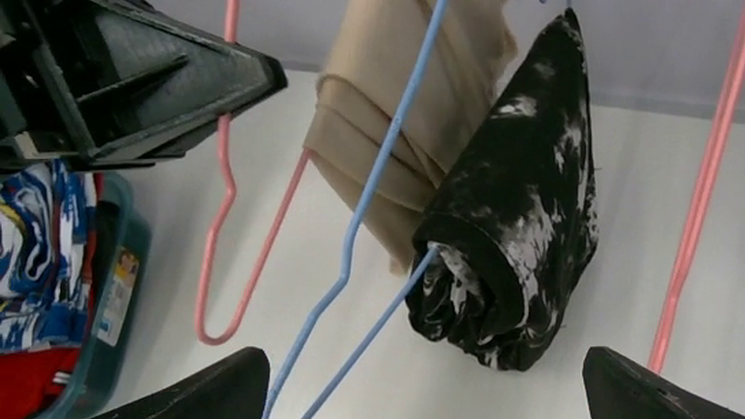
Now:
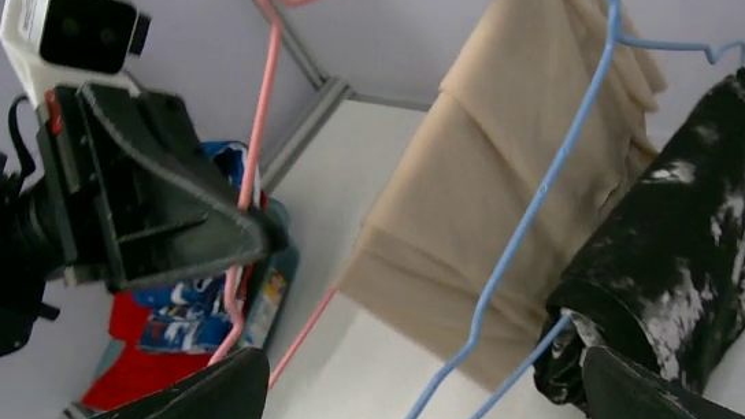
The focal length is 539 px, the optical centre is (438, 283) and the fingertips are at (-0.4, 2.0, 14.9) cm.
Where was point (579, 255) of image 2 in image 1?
[440, 190]
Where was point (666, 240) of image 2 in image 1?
[516, 170]
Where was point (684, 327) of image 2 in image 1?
[539, 248]
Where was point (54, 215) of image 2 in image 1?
out of view
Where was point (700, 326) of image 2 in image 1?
[553, 247]
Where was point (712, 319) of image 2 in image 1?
[564, 241]
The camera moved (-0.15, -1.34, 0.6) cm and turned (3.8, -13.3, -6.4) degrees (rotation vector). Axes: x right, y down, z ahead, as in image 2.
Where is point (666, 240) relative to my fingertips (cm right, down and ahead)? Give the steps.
In image 1: (516, 170)
Lens distortion: small
Without the rotation = (516, 170) rotated by (-3.8, 13.3, 6.4) degrees = (660, 218)
Disparity in y = 218 − 240 = -22 px
Pixels from centre = 218 − 283 = -65 px
Depth = (focal length × move down − pixels from centre × move ahead) ÷ disparity = (539 × (-1.34) − (-65) × 0.6) ÷ (-22) = (-722.26 − (-39)) ÷ (-22) = -683.26 ÷ (-22) = 31.1 cm
Right of the camera = (x − centre x) × depth ÷ focal length = (666 − 438) × 31.1 ÷ 539 = 13.2 cm
Down from the camera = (y − centre y) × depth ÷ focal length = (240 − 283) × 31.1 ÷ 539 = -2.5 cm
From the fingertips = (right, down, depth) − fingertips = (13.2, -2.5, 31.1) − (-0.4, 2.0, 14.9) = (13.6, -4.5, 16.2) cm
Between the fingers? no
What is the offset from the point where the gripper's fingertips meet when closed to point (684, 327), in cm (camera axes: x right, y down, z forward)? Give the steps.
In image 1: (539, 248)
Lens distortion: small
Without the rotation = (539, 248) rotated by (-3.8, 13.3, 6.4) degrees = (678, 302)
Disparity in y = 302 − 327 = -25 px
Pixels from centre = 302 − 283 = 19 px
Depth = (focal length × move down − pixels from centre × move ahead) ÷ disparity = (539 × (-1.34) − 19 × 0.6) ÷ (-25) = (-722.26 − 11.4) ÷ (-25) = -733.66 ÷ (-25) = 29.3 cm
Right of the camera = (x − centre x) × depth ÷ focal length = (684 − 438) × 29.3 ÷ 539 = 13.4 cm
Down from the camera = (y − centre y) × depth ÷ focal length = (327 − 283) × 29.3 ÷ 539 = 2.4 cm
From the fingertips = (right, down, depth) − fingertips = (13.4, 2.4, 29.3) − (-0.4, 2.0, 14.9) = (13.8, 0.4, 14.4) cm
Between the fingers? no
